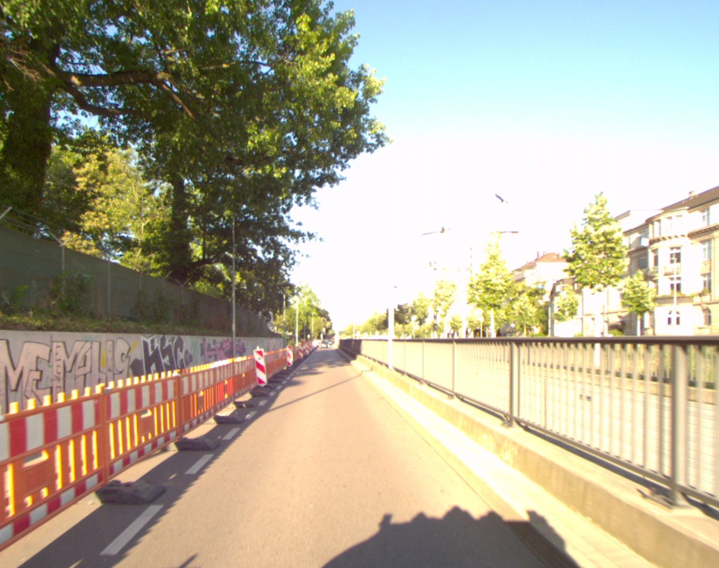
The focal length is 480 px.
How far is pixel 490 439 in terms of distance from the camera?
544cm

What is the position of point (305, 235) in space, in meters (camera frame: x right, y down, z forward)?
(-3.29, -2.67, 28.20)

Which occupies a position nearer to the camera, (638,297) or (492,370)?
(492,370)

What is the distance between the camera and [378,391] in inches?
534

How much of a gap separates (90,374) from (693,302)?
213 feet

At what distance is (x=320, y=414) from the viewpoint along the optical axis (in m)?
10.4

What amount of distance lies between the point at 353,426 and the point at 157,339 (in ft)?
24.2

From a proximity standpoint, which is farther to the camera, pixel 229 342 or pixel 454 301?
pixel 454 301

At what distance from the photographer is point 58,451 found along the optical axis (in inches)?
146

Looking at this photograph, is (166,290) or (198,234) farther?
(198,234)

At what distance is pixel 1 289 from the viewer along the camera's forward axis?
9.38 meters

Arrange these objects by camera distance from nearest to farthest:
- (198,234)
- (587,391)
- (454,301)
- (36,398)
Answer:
(587,391) → (36,398) → (198,234) → (454,301)

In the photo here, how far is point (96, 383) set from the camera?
9.58 m

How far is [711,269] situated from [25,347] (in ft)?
215

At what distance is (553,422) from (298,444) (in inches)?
167

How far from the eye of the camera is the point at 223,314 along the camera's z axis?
29622mm

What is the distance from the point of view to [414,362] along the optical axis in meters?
11.2

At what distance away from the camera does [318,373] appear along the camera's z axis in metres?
22.3

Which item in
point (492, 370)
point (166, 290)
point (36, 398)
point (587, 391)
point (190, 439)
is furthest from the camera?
point (166, 290)

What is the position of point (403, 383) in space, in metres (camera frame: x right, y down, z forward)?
(1.06, 2.55, 12.01)

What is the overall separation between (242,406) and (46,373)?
13.7ft

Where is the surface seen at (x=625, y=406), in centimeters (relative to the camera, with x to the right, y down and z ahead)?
(176, 83, 327)

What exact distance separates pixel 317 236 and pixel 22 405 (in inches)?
824
